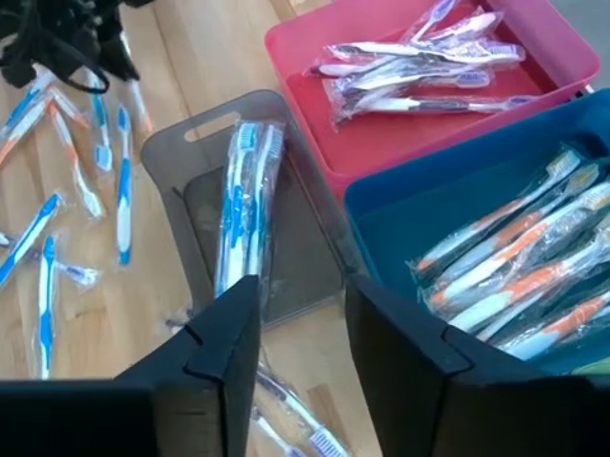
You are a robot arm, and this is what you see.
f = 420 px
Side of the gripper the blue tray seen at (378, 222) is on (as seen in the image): right
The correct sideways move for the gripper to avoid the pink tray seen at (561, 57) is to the left.
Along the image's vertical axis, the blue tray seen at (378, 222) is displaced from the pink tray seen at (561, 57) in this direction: down.
